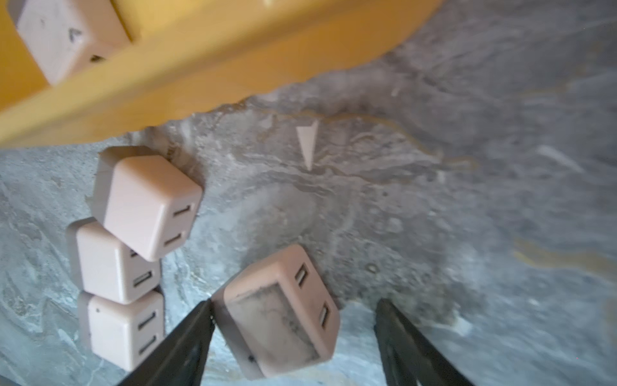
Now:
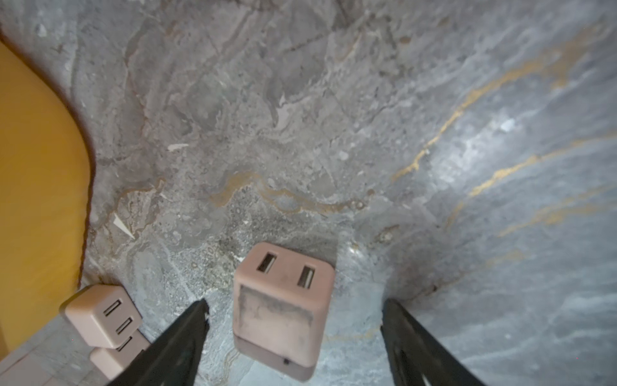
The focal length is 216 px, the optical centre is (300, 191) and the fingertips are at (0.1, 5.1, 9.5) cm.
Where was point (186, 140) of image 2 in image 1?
[589, 166]
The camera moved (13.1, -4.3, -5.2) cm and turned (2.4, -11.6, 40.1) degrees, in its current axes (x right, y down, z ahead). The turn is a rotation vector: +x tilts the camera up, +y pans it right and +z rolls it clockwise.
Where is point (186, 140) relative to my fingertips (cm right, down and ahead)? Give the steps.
Same point in image 1: (589, 166)
Lens distortion: small
With the camera's turn undone = (589, 166) rotated by (-2.4, 11.6, -40.1) degrees = (618, -86)
Shift in x = 618 - 186 = 432 px
Pixels from centre = 618 - 300 = 318 px
Depth = (focal length * move right - pixels from centre * move ahead) / shift = (216 * 13.1 - 318 * (-5.2)) / 432 = (2829.6 - (-1653.6)) / 432 = 4483.2 / 432 = 10.4 cm
Right of the camera: about -5.5 cm
Down from the camera: about -2.3 cm
Offset = (right, down, depth) - fingertips = (-5.5, -2.3, 10.4) - (0.1, 5.1, 9.5) = (-5.6, -7.4, 0.9) cm
If I closed now, would that point be between the fingertips? no
